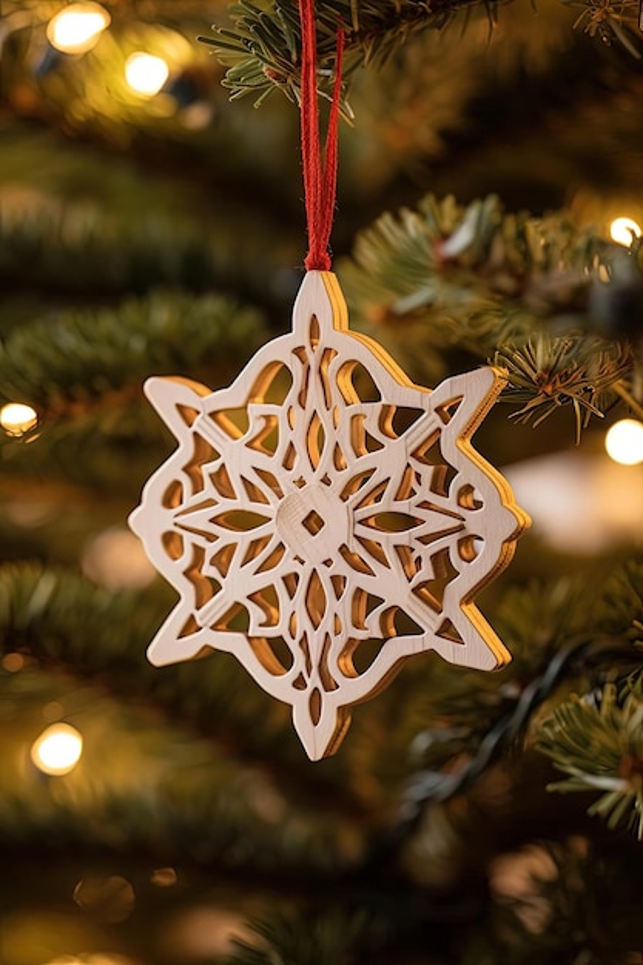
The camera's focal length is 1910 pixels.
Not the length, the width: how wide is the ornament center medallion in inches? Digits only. 0.6
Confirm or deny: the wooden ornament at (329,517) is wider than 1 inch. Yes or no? Yes.
